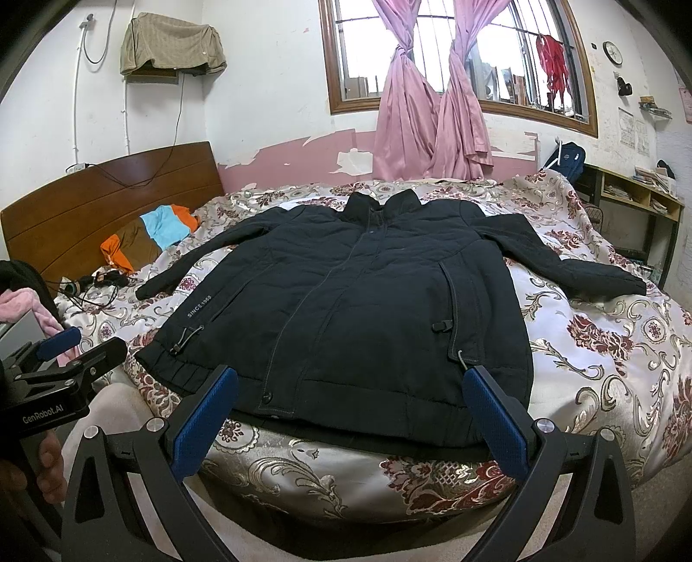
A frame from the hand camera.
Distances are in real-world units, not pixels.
**Question:** For the log: distance between the spot at <391, 208> and the spot at <161, 351>? Use a full sentence.
**Answer:** As the crow flies, the spot at <391, 208> to the spot at <161, 351> is 25.4 inches.

**Question:** I'm trying to figure out if the spot at <391, 208> or the spot at <312, 444> is closer to the camera. Which? Use a full sentence.
**Answer:** For the spot at <391, 208> versus the spot at <312, 444>, closer to the camera is the spot at <312, 444>.

**Question:** Determine the distance from the spot at <200, 366> to the spot at <468, 241>. Use a full sentence.
**Answer:** From the spot at <200, 366> to the spot at <468, 241> it is 19.5 inches.

**Question:** Not the pixel distance, the real one: how far is the spot at <384, 273> from the spot at <523, 116>? Use a full sentence.
**Answer:** distance from the spot at <384, 273> to the spot at <523, 116> is roughly 61.5 inches

**Question:** When you look at this photo, can you tell me which of the two, the spot at <468, 241> or the spot at <523, 116>, is positioned farther away from the camera that took it? Use a full sentence.
**Answer:** Depth comparison of the spot at <468, 241> and the spot at <523, 116>: the farther is the spot at <523, 116>.

**Question:** Depth-wise, how much farther is the spot at <384, 273> than the spot at <200, 366>? Use a full sentence.
**Answer:** From the camera, the spot at <384, 273> is more distant than the spot at <200, 366> by 4.2 inches.

